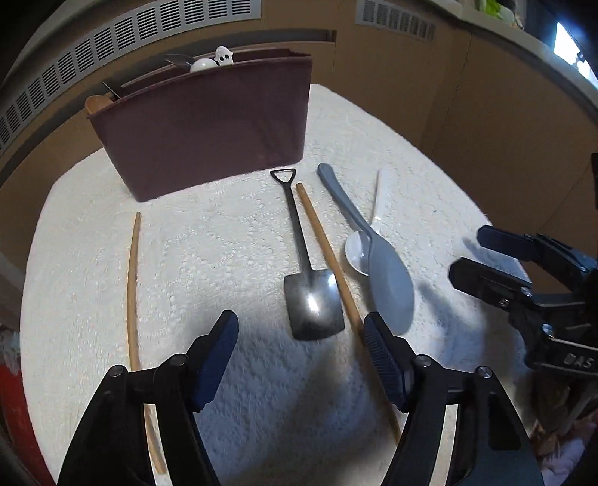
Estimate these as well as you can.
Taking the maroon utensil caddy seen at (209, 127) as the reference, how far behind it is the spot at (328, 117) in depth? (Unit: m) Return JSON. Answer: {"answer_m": 0.122}
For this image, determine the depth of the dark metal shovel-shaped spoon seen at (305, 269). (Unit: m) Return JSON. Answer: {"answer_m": 0.148}
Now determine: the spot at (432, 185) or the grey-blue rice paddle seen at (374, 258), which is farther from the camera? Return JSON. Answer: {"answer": "spot at (432, 185)"}
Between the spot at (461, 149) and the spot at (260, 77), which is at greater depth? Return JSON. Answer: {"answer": "spot at (461, 149)"}
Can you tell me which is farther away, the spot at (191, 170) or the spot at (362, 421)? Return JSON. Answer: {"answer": "spot at (191, 170)"}
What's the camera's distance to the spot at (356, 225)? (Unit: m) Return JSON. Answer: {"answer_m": 0.170}
